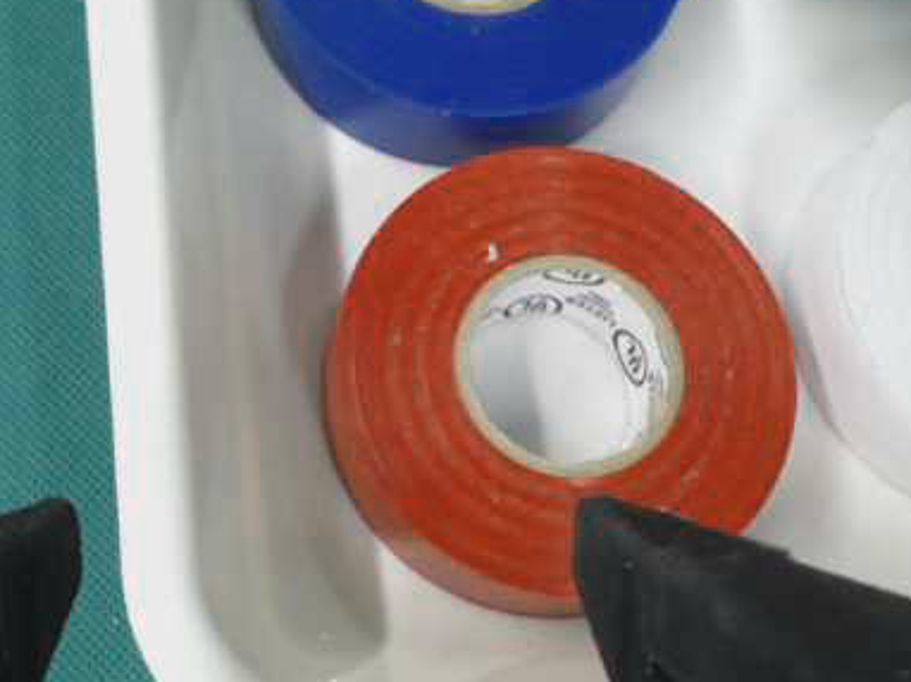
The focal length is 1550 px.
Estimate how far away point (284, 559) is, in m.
0.24
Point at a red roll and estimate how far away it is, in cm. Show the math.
Position in the image: (466, 506)
Edges: (346, 478), (757, 267)
Size in pixels = sqrt((757 - 346)^2 + (478 - 267)^2) = 462 px
Actual size: about 7.5 cm
Depth = focal length * actual size / size in pixels = 1550 * 7.5 / 462 = 25.2 cm
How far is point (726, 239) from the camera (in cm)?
24.8
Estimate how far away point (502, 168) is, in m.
0.25
